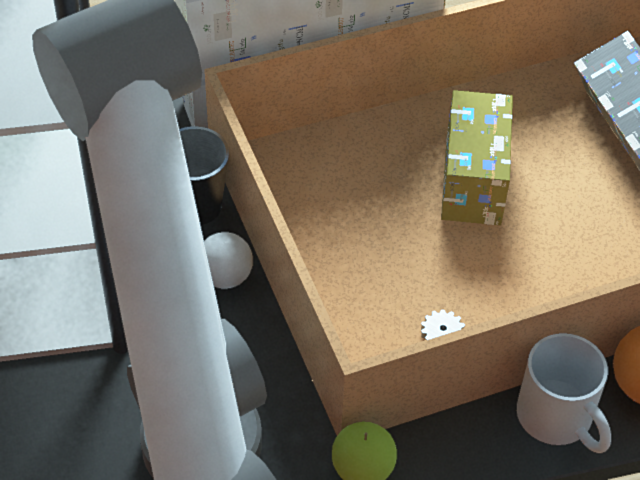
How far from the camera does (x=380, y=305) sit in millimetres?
1425

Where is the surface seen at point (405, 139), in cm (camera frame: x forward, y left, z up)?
(156.5, -9.5, 11.2)

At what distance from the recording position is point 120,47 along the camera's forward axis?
97.7 centimetres

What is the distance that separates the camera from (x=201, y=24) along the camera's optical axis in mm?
1436

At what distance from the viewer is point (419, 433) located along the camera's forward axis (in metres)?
1.34

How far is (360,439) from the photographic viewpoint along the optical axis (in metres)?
1.27

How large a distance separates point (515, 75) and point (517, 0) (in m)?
0.11

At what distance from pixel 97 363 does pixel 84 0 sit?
353 millimetres

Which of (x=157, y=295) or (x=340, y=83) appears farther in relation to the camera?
(x=340, y=83)

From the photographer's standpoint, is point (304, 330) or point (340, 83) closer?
point (304, 330)

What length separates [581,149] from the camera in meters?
1.56

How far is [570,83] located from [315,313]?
0.52 metres

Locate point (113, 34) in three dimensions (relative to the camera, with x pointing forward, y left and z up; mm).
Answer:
(979, 144, 143)

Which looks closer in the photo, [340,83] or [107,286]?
[107,286]

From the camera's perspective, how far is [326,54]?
1.50 meters

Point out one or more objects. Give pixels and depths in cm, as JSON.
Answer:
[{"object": "mug", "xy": [565, 377], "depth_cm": 136.6}]

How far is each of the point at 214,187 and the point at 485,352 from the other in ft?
1.10

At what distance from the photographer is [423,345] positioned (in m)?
1.26
